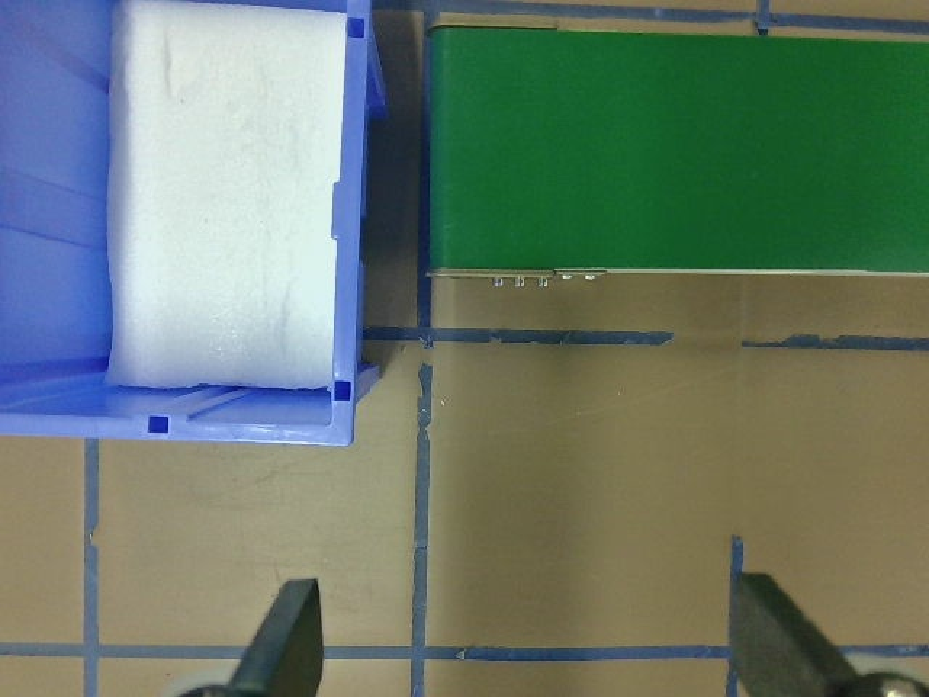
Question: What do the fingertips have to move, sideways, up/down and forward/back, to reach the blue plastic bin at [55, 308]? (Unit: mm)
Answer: left: 261 mm, up: 55 mm, forward: 247 mm

